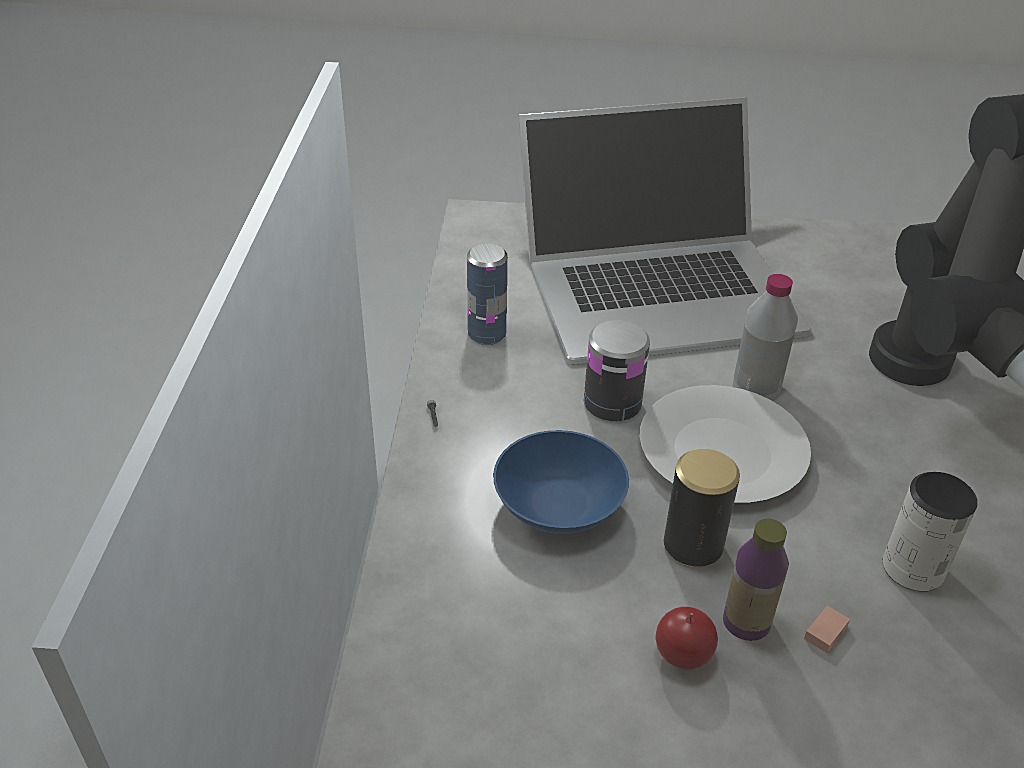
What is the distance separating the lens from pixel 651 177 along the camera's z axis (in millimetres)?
1572

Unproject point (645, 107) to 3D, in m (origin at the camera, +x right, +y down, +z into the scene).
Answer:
(0.197, -0.408, 1.550)

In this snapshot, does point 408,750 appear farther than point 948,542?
No

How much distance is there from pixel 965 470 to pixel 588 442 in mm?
458

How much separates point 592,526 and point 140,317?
6.015ft

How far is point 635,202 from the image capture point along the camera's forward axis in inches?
62.00

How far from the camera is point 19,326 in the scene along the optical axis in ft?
8.505

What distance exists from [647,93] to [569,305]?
238.2cm

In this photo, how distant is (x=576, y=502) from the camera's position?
120.7cm

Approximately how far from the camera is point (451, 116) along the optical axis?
349.5 cm

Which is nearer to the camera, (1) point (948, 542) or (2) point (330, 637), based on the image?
(1) point (948, 542)

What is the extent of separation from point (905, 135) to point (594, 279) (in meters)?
2.343

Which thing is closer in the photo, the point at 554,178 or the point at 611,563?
the point at 611,563

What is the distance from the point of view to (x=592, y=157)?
5.083 ft

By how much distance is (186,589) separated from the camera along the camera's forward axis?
1064 millimetres

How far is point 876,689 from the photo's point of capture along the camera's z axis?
3.379ft

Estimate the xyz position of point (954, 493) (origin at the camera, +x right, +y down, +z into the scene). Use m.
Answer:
(0.448, 0.111, 1.065)
